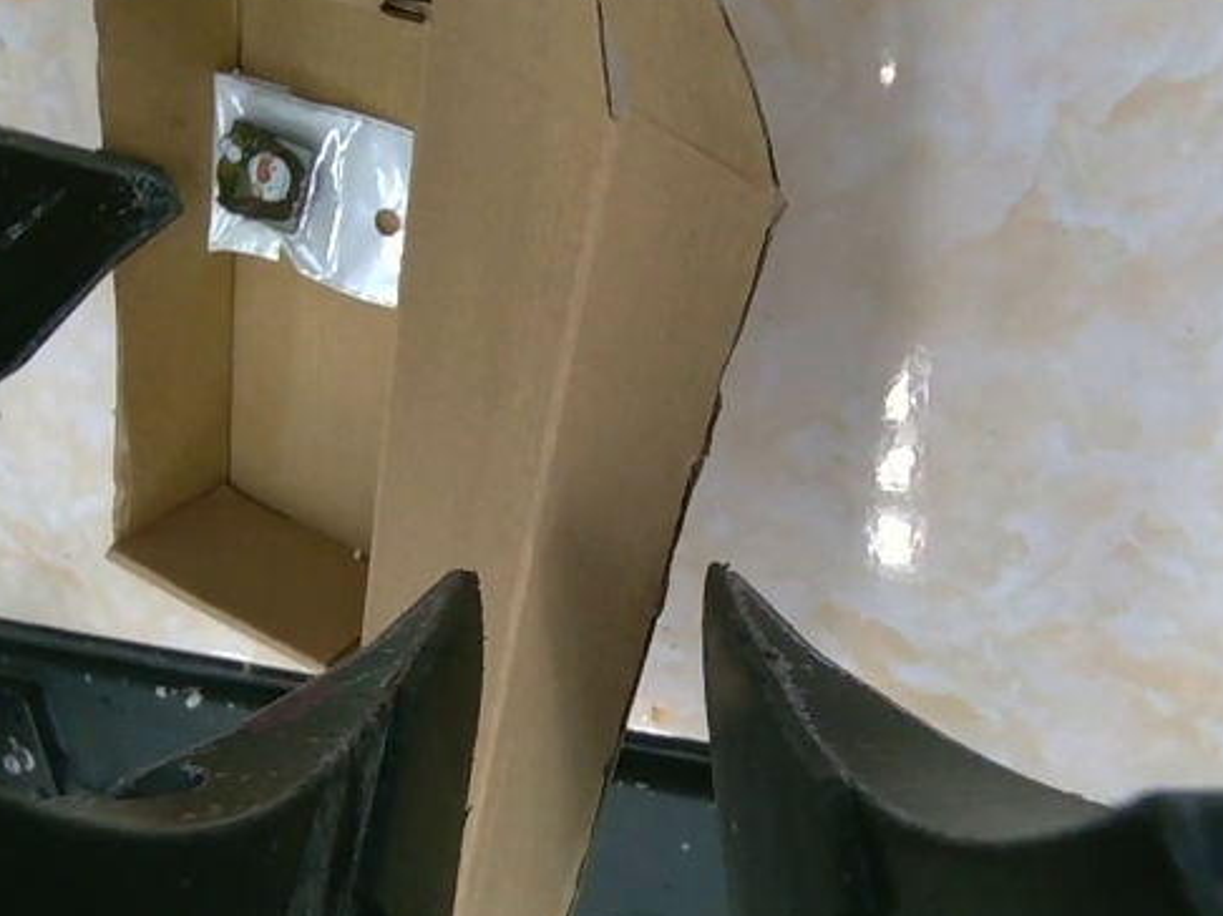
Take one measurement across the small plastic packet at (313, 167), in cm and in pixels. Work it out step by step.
Actual size ≈ 4.7 cm
Endpoints: (283, 257), (333, 109)
Apparent size = √((333 − 283)² + (257 − 109)²) = 156 px
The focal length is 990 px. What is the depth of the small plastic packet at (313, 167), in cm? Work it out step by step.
Depth = focal length × actual size / apparent size = 990 × 4.7 / 156 = 29.8 cm
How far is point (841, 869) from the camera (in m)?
0.06
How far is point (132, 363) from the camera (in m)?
0.29
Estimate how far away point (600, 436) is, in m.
0.15
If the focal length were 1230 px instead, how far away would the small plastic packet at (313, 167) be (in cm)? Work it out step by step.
Depth = focal length × actual size / apparent size = 1230 × 4.7 / 156 = 37.1 cm
